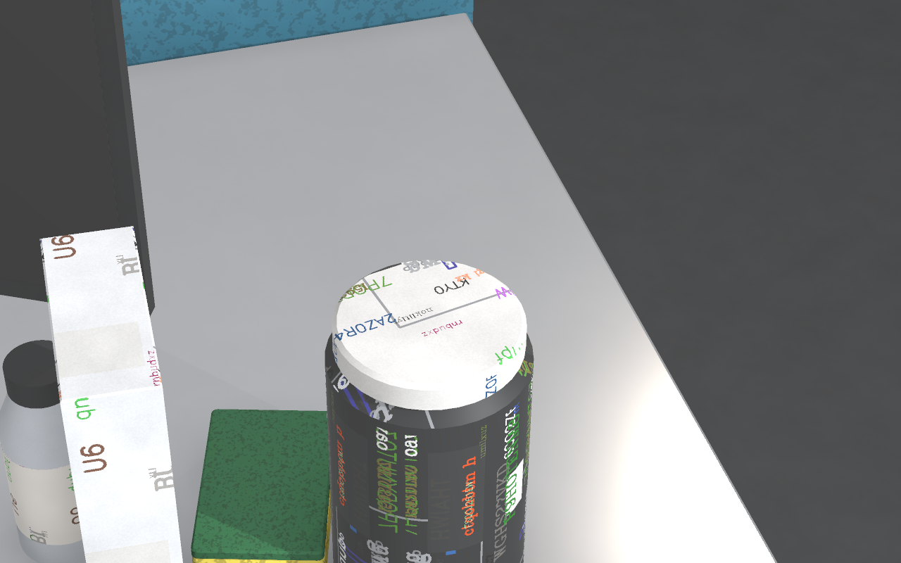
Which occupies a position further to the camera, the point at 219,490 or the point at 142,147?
the point at 142,147

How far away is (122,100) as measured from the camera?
2.706 ft

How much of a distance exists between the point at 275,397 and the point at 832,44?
2.03 metres

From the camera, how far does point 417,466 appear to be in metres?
0.82

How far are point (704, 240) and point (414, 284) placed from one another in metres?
1.75

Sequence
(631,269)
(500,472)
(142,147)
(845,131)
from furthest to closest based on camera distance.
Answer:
(845,131)
(631,269)
(142,147)
(500,472)

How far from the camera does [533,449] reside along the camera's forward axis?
0.98m

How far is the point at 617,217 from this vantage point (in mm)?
2582

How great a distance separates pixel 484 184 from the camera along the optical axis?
1.14 metres

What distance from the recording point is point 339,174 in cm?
114.8

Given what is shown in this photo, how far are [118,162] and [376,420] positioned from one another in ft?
0.52

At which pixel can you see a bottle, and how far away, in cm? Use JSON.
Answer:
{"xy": [39, 457], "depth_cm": 87.2}

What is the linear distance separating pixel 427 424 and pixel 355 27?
1.745 ft

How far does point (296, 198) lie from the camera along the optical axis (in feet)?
3.71

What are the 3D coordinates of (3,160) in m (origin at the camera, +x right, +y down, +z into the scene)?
(-0.193, -0.052, 0.860)

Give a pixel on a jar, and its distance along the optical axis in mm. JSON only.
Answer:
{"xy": [429, 417], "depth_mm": 802}

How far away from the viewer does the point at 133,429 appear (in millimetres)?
732

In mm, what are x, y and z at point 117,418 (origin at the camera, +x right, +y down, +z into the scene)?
(-122, 50, 727)

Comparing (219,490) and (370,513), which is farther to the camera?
(219,490)
